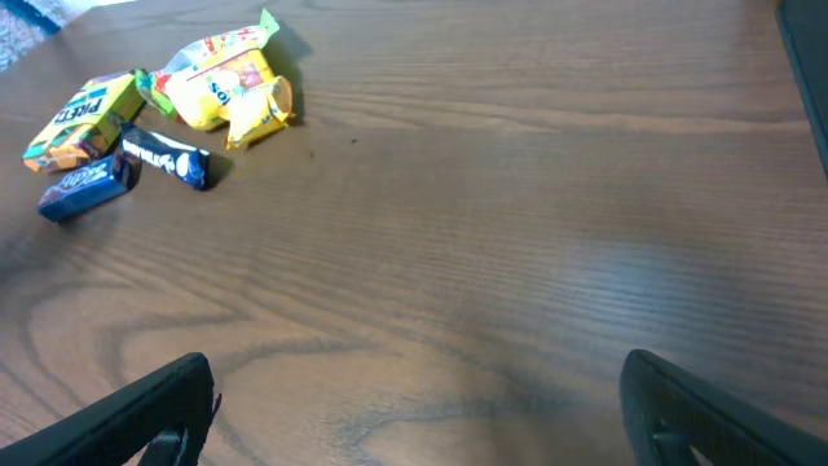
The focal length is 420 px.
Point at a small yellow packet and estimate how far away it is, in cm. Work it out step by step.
Location: (260, 114)
Opposite edges: (230, 125), (292, 96)
Apparent size = sqrt((292 - 230)**2 + (125 - 96)**2) = 68 px
Actual size ~ 6.1 cm
Depth = focal length * actual size / apparent size = 420 * 6.1 / 68 = 37.7 cm
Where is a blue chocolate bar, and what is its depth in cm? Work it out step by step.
Location: (98, 181)
Opposite edges: (81, 168), (97, 205)
Apparent size = sqrt((97 - 81)**2 + (205 - 168)**2) = 40 px
Actual size ~ 3.7 cm
Depth = focal length * actual size / apparent size = 420 * 3.7 / 40 = 38.9 cm
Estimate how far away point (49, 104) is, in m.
0.576
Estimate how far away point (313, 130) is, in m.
0.373
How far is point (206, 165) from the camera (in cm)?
35.3
